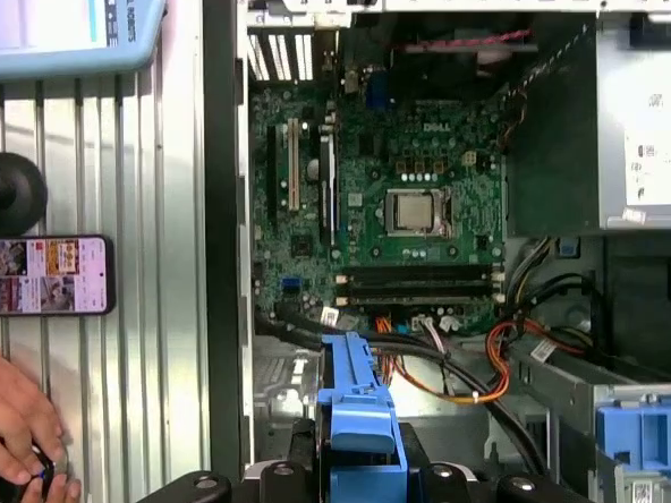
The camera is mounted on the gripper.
Depth reading at the surface at 490,209?
A: 71.3 cm
B: 44.0 cm
Answer: B
Estimate the distance from the camera to the surface at 100,3.
A: 81.6 cm
B: 41.1 cm
Answer: B
The surface at 25,497 is how far from the camera?
A: 3.8 cm
B: 17.9 cm
C: 38.9 cm
D: 8.2 cm
Answer: C
